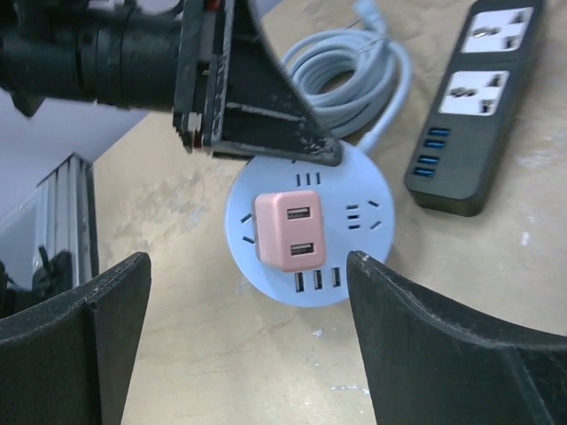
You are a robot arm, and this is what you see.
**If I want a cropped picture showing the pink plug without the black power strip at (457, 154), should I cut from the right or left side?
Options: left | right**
right

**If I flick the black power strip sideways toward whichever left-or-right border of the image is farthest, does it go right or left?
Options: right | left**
left

